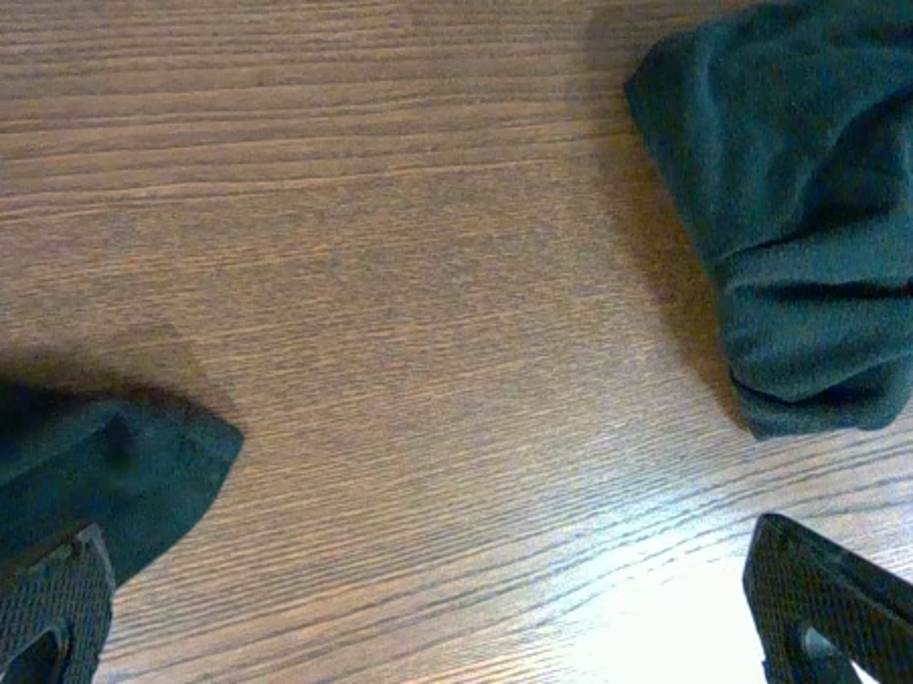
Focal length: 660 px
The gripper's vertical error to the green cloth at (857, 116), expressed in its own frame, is 3.8 cm up.
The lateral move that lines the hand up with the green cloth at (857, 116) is 14.2 cm right.
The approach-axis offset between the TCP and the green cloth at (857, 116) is 15.5 cm.
